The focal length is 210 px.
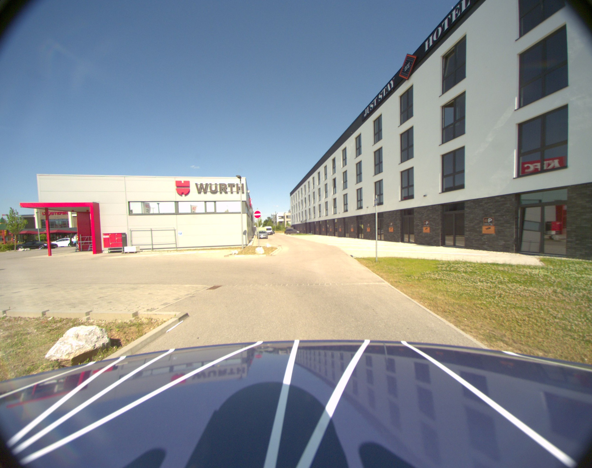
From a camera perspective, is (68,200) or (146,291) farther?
(68,200)

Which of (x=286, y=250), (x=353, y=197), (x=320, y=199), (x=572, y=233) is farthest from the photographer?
(x=320, y=199)

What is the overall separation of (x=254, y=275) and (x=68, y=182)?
67.1 ft

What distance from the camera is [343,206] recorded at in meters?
30.0

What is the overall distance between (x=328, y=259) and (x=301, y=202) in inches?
1895

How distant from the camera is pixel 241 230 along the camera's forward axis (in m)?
20.0

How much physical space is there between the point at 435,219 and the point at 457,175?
3056 millimetres

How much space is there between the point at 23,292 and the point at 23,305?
2.42 m

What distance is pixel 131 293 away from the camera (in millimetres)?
6613

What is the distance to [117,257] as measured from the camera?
616 inches

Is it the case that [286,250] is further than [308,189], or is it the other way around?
[308,189]

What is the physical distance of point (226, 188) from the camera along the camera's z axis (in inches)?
772

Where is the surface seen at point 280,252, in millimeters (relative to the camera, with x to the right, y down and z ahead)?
(-1202, 1176, 14895)

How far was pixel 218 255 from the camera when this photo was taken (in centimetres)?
1477

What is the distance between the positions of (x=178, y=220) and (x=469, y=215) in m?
22.0

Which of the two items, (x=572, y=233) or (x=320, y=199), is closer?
(x=572, y=233)

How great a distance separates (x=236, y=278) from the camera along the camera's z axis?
808 cm

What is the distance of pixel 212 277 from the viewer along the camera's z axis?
8349 mm

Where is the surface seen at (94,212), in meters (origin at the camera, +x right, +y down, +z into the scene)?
(-16.93, -2.00, 17.40)

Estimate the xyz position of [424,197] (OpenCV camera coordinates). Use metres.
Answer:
(9.35, -2.86, 15.32)

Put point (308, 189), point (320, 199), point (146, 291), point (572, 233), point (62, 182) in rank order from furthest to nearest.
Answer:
point (308, 189) → point (320, 199) → point (62, 182) → point (572, 233) → point (146, 291)

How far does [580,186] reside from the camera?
7.87m

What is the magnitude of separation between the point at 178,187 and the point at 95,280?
1210 cm
